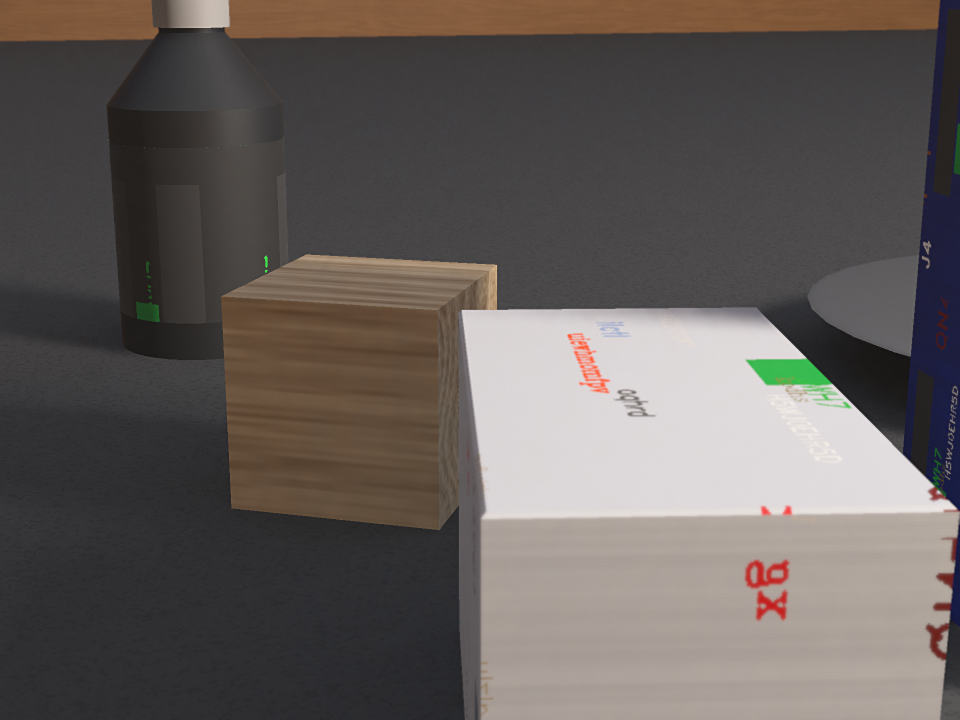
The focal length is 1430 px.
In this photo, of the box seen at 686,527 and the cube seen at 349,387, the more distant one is the cube.
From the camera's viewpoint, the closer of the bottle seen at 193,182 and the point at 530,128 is the bottle seen at 193,182.
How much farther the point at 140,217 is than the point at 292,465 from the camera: 155 mm.
